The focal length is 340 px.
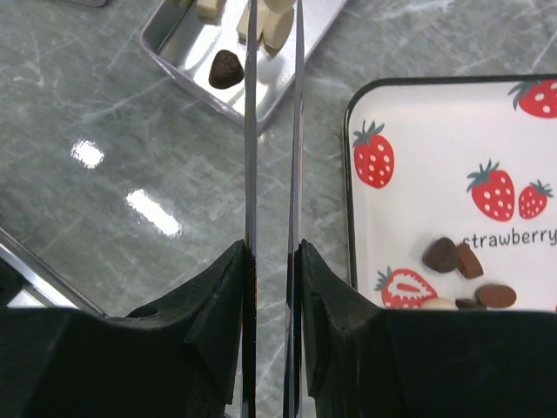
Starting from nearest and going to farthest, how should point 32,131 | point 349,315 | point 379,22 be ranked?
1. point 349,315
2. point 32,131
3. point 379,22

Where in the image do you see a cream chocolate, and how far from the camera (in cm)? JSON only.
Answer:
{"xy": [278, 24], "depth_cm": 29.9}

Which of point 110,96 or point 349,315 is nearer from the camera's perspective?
point 349,315

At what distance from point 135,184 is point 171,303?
0.259 meters

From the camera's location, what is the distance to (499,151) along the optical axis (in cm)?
34.5

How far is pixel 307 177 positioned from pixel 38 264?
25.9 cm

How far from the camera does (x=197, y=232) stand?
1.052 ft

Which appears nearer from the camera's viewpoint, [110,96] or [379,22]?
[110,96]

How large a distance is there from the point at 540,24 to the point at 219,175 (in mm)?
355

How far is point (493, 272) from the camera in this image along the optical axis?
35.2 cm

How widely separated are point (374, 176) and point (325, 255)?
0.091 meters

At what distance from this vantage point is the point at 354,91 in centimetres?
32.8

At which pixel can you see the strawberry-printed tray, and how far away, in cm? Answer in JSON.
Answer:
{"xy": [418, 131], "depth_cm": 33.4}

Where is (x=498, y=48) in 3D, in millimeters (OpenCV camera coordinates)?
(214, -160, 340)

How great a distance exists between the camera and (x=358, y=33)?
12.78 inches

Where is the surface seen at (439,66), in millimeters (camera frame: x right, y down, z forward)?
(152, -139, 335)

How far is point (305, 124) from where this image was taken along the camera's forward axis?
0.325m

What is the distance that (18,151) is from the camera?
0.300 m

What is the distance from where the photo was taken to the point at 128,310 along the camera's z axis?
1.044 ft
